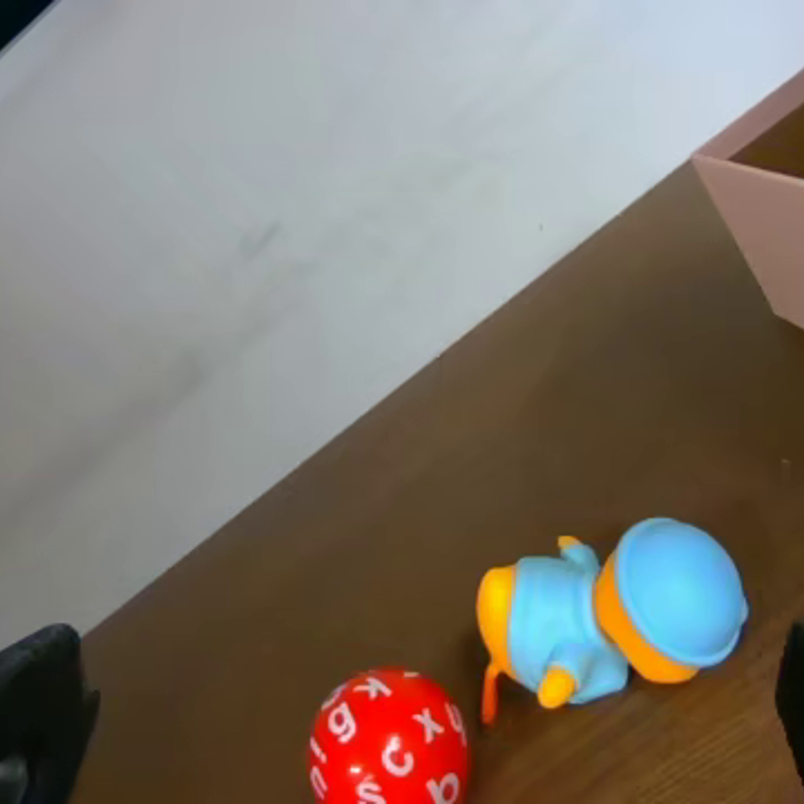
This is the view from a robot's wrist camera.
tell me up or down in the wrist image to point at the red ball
down
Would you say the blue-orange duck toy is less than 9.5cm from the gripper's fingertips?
no
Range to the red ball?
approx. 26.1cm
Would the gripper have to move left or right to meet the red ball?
left
